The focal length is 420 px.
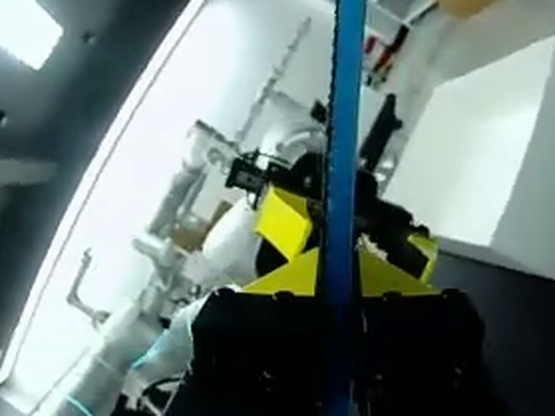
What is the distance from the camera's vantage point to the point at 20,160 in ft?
12.270

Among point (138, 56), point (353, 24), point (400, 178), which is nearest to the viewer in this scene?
point (353, 24)

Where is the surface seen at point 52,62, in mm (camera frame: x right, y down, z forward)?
(-2469, -1370, 3880)

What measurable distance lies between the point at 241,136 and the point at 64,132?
2328 mm

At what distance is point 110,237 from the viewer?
4.802 meters

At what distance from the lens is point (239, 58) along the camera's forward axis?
184.73 inches

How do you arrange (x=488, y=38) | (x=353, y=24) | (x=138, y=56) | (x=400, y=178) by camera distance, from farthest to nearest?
1. (x=138, y=56)
2. (x=488, y=38)
3. (x=400, y=178)
4. (x=353, y=24)

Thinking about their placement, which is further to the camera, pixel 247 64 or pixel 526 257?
pixel 247 64

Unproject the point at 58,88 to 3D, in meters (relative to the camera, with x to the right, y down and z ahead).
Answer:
(-2.600, -1.212, 4.322)

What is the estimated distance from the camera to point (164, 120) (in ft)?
15.502

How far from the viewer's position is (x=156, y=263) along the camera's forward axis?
1.566 metres

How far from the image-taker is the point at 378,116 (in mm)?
1691

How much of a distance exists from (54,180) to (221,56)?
2584mm

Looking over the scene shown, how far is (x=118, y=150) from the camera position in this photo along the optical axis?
472.7 centimetres

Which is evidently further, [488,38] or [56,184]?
[56,184]

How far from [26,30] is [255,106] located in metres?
2.525

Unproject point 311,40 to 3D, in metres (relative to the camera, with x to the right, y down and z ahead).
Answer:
(0.378, -1.967, 4.692)

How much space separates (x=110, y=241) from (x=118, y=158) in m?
0.997

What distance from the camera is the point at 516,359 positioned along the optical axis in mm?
476

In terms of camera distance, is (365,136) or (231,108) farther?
(231,108)

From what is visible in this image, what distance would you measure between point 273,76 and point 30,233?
363.9cm

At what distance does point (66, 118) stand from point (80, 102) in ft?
0.879

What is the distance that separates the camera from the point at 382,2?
455.0 centimetres
